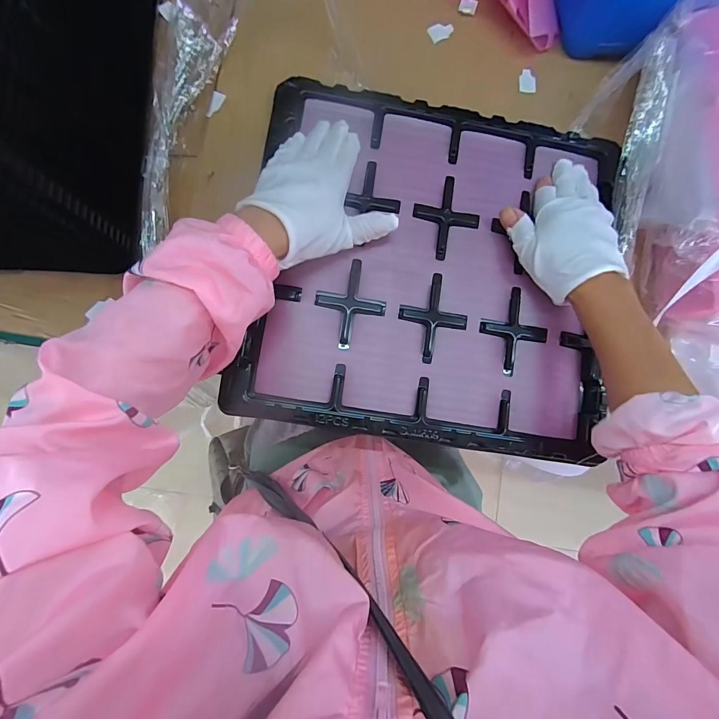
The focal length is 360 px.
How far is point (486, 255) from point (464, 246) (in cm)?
2.5

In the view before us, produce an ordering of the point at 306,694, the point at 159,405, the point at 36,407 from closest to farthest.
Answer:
1. the point at 306,694
2. the point at 36,407
3. the point at 159,405

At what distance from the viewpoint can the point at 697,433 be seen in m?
0.247

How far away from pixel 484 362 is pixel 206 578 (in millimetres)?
287

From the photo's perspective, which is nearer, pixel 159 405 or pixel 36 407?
pixel 36 407

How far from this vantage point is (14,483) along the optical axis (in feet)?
0.566

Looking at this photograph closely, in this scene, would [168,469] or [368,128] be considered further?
[168,469]

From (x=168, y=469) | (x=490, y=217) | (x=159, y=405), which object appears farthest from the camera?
(x=168, y=469)

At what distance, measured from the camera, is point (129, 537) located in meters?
0.185

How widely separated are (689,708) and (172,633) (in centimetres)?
23.2

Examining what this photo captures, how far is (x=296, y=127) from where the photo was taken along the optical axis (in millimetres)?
361

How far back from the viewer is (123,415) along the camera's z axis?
0.219m

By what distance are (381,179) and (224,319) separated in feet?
0.739

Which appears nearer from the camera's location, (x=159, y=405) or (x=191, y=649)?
(x=191, y=649)

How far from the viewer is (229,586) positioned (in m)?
0.212

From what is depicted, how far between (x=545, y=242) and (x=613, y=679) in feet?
1.003

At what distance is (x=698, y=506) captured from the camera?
235 mm

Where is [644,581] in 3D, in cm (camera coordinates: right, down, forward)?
(17.2, 13.4, 21.9)

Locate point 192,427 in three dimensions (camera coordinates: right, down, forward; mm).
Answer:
(-479, 195, 1040)

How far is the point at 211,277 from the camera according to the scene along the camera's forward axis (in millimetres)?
251

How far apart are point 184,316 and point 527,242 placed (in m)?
0.301

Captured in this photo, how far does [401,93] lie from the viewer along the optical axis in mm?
368

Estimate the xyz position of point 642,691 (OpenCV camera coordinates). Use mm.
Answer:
(133, 155, 170)
